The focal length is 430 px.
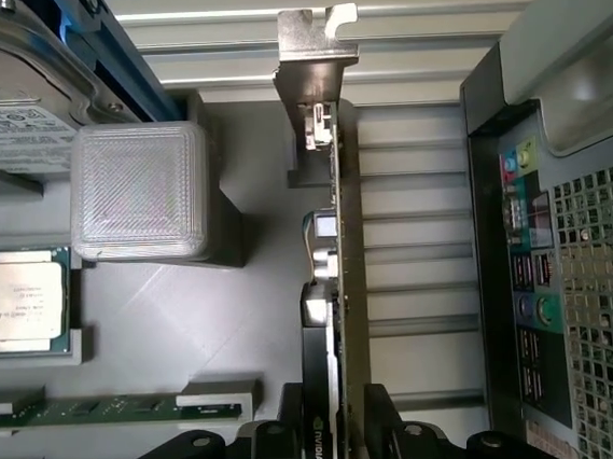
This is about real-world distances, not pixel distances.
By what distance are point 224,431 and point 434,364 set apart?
11.5 centimetres

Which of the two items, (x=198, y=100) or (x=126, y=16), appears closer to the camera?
(x=198, y=100)

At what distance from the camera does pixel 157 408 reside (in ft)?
0.649

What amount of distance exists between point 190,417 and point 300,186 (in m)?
0.124

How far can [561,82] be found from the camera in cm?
16.6

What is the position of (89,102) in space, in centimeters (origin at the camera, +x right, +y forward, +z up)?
(-6.7, 13.0, 3.9)

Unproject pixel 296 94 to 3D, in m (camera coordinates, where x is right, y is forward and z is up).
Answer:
(-0.003, 0.129, 0.041)

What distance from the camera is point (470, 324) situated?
0.228 m

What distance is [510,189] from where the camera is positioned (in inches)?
8.01

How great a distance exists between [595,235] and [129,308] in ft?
0.686

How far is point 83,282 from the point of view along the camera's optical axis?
0.714ft

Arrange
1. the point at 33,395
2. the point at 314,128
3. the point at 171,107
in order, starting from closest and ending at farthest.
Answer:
the point at 314,128
the point at 171,107
the point at 33,395

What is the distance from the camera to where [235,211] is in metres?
0.188

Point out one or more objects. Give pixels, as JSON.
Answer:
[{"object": "gpu", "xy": [342, 241]}]

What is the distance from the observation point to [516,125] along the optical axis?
19.7cm

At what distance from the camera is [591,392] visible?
154mm

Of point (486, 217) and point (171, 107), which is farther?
point (486, 217)

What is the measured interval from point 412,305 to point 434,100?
4.55 inches
